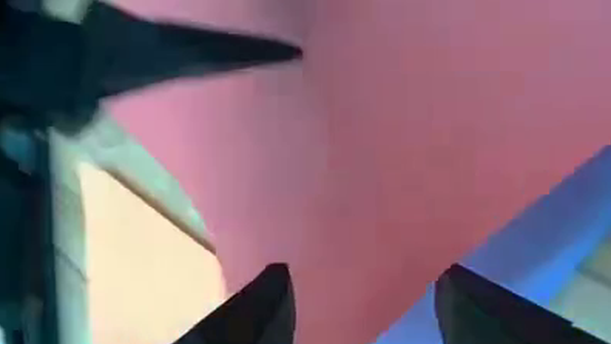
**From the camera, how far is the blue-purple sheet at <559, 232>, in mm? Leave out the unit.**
133

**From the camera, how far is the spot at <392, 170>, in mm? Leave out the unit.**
168

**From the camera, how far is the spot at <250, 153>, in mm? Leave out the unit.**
218

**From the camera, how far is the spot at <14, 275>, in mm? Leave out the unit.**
122

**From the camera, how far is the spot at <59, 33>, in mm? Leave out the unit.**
135

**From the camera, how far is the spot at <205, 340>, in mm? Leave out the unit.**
68

